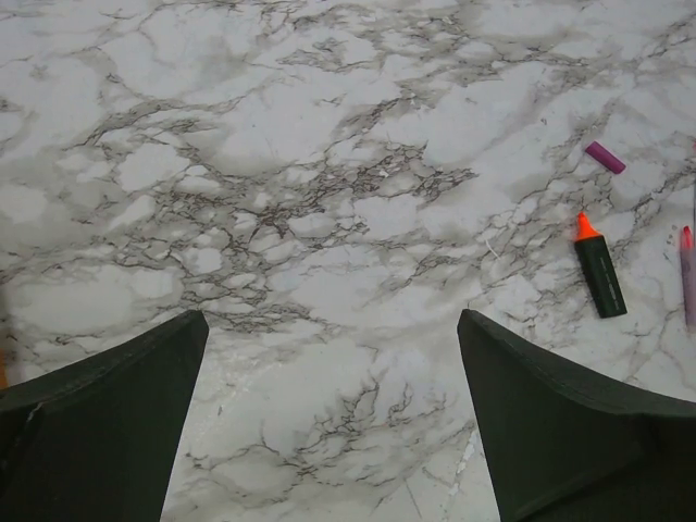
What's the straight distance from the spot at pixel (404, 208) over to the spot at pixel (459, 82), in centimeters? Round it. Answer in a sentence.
As the crow flies, the spot at pixel (404, 208) to the spot at pixel (459, 82) is 16 centimeters.
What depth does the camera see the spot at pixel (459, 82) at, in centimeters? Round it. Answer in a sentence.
The depth of the spot at pixel (459, 82) is 43 centimeters.
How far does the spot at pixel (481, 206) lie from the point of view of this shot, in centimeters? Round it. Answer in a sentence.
The spot at pixel (481, 206) is at a depth of 40 centimeters.
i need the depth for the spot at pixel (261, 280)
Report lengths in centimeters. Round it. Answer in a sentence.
The spot at pixel (261, 280) is at a depth of 35 centimeters.
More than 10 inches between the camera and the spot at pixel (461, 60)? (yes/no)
Yes.
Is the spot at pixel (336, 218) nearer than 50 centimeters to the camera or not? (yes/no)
Yes.
